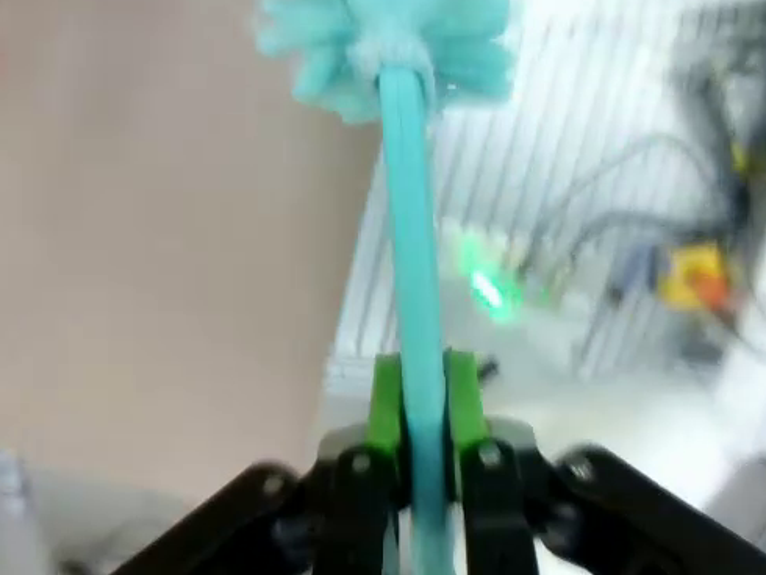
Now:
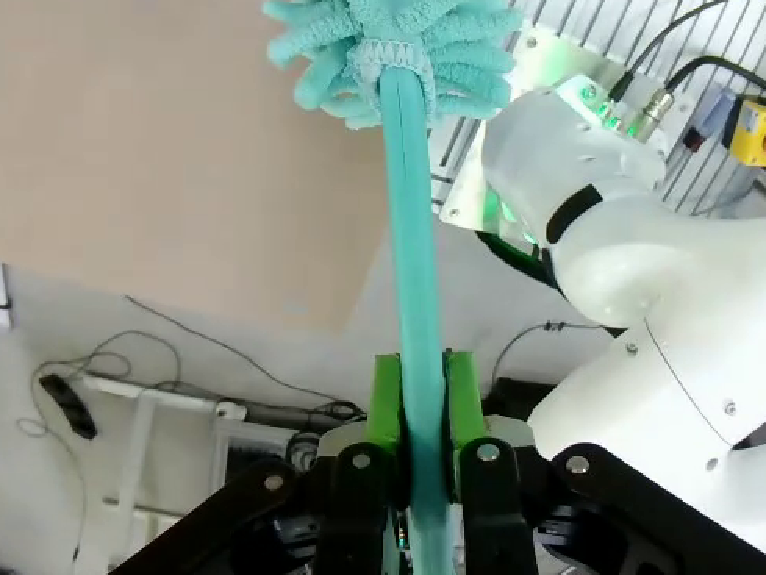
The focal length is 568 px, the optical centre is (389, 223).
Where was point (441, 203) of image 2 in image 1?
hidden
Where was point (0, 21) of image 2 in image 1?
out of view
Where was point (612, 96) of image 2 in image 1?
[522, 271]
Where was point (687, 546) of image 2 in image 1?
on the gripper
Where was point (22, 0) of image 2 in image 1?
[2, 238]
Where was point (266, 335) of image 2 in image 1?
hidden
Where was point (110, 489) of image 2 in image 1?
out of view
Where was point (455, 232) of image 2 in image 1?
hidden
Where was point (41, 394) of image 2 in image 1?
out of view
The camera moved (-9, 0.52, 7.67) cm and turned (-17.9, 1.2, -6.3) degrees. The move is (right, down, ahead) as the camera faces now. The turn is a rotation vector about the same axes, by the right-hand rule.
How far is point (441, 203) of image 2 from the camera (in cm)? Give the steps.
Same point in image 1: hidden, so can't triangulate
Depth by eye: about 63.8 cm
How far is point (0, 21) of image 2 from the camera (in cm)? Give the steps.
Same point in image 1: out of view, so can't triangulate
Depth by eye: about 34.4 cm
